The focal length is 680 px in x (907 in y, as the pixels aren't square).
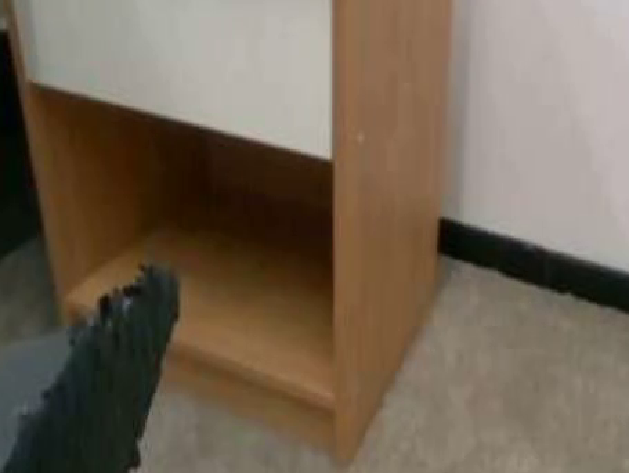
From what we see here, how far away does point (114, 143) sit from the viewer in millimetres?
896

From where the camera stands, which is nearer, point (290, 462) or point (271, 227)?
point (290, 462)

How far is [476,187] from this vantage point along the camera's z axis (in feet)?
3.24

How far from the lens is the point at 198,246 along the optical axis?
3.082 feet

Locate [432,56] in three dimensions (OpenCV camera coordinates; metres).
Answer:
(0.140, -0.159, 0.789)

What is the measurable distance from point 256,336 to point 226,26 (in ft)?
0.95

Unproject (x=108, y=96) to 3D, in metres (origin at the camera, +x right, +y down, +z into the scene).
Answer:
(-0.205, -0.105, 0.715)

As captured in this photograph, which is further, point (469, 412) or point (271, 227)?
point (271, 227)

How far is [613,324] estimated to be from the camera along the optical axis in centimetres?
90.3

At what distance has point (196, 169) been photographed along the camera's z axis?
1.06 metres

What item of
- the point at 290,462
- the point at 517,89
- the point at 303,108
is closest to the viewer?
the point at 303,108

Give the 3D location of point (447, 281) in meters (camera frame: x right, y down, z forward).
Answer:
(0.200, 0.051, 0.991)

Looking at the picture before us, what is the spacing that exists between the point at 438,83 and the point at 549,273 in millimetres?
293

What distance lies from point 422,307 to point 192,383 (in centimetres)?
31.4

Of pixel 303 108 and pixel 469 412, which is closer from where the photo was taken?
pixel 303 108

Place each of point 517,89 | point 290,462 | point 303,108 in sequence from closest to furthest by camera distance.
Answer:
point 303,108 → point 290,462 → point 517,89

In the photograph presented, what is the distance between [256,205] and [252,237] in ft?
0.24

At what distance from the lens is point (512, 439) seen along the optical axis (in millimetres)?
754

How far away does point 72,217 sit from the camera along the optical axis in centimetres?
85.7

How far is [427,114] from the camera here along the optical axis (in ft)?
2.65

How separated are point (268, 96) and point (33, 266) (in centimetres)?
58.2

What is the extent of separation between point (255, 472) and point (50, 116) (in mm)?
379

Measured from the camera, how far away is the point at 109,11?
0.67 meters
